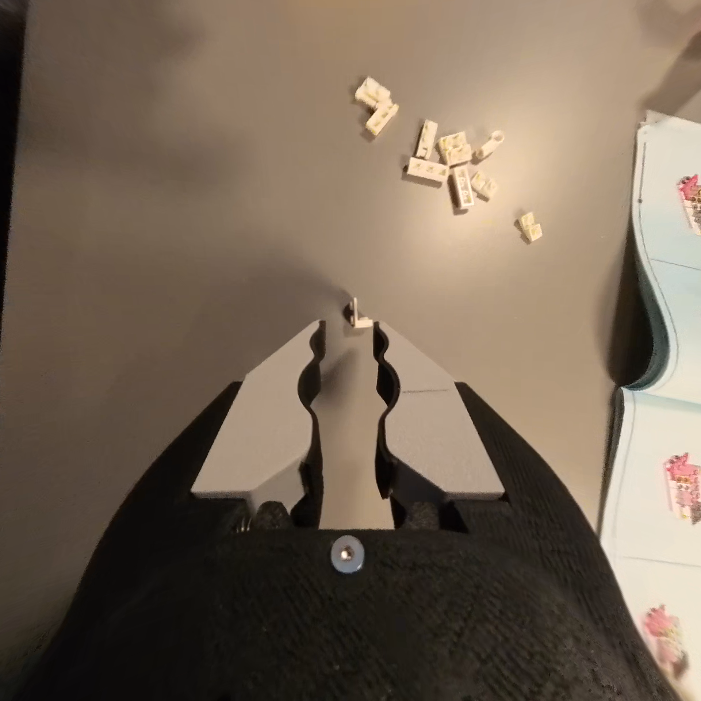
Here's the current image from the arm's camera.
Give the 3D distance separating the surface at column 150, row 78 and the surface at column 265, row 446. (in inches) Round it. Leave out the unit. 8
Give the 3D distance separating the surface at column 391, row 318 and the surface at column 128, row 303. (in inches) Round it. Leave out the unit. 6
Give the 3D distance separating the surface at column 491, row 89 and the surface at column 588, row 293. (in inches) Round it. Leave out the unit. 6
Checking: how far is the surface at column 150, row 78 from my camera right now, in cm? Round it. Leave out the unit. 16
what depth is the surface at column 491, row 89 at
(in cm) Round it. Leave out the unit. 19
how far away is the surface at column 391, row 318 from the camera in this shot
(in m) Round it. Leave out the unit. 0.17
